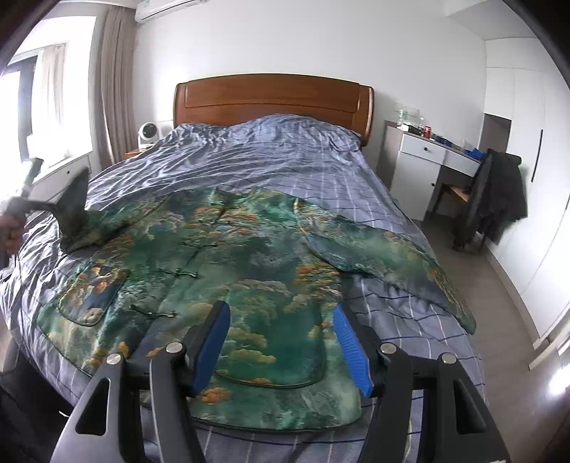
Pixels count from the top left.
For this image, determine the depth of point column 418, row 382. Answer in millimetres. It's 59 millimetres away.
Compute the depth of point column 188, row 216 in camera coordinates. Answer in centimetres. The depth is 51.8 centimetres.
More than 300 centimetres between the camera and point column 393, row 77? No
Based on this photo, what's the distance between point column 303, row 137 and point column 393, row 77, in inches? About 45.4 inches.
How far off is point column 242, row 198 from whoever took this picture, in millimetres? It's about 594 millimetres away.
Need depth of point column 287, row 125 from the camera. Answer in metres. 1.384 metres or so.
